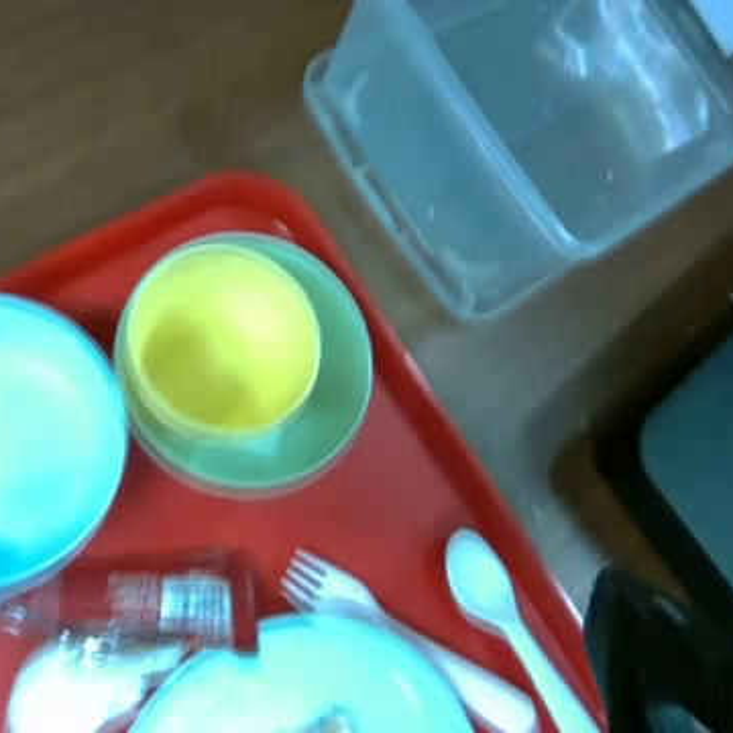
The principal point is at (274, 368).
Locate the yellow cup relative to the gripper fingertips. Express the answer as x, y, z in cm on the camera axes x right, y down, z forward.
-2.4, -4.7, 22.2
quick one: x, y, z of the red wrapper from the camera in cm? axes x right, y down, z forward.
-4.8, 9.9, 28.2
